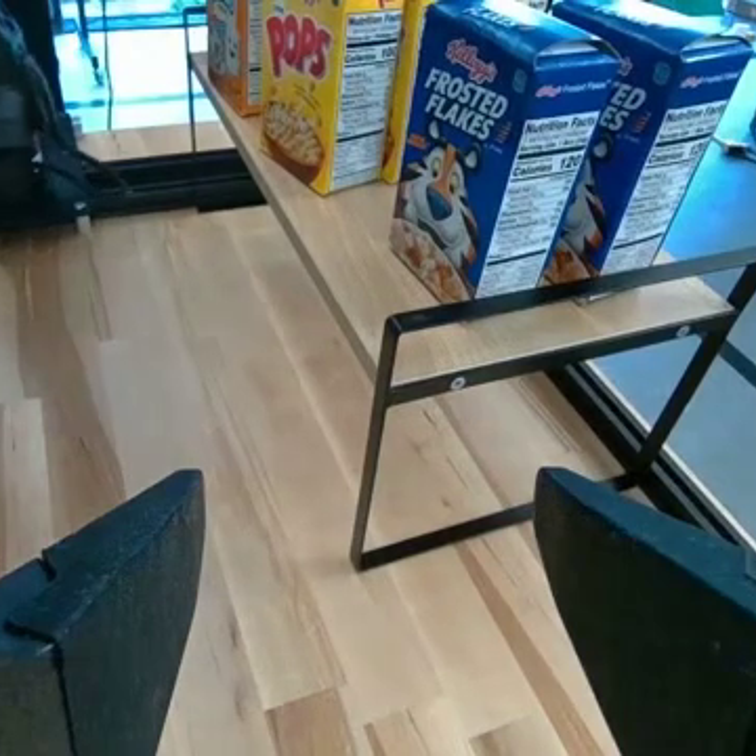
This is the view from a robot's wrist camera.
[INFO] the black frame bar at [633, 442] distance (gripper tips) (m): 0.403
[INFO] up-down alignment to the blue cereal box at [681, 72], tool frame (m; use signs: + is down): -0.075
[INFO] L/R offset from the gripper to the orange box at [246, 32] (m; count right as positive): -0.056
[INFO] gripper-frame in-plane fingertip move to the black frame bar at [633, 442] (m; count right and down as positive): [0.202, 0.144]
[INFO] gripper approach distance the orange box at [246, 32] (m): 0.389
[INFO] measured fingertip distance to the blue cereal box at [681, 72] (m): 0.243
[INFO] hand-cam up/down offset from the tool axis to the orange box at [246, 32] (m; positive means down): -0.111
